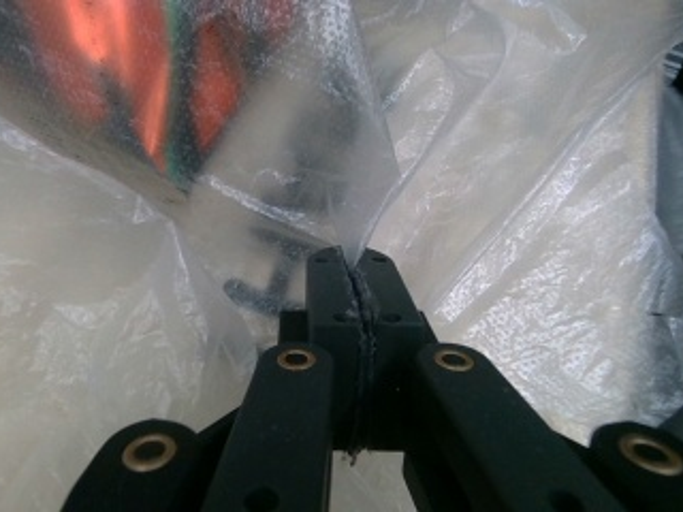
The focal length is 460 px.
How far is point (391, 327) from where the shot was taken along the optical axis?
8.1 cm

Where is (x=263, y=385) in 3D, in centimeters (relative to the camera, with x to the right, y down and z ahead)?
(-1.1, 1.9, 6.7)

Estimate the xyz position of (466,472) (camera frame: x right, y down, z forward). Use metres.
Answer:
(0.015, 0.026, 0.057)

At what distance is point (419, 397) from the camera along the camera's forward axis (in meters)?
0.072

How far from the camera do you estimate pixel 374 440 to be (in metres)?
0.083

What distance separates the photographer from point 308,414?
61mm

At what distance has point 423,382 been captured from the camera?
2.79 inches

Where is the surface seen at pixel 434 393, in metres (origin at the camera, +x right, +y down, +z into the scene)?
(0.013, 0.020, 0.067)

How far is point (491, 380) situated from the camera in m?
0.070

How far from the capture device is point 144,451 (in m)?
0.057

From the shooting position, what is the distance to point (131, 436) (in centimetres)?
5.8

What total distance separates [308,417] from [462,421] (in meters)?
0.020

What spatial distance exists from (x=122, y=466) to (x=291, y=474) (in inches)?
0.82

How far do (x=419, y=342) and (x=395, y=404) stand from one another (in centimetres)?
1.2

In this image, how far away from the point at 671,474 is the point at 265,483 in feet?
0.154

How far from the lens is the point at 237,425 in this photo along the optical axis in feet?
0.190
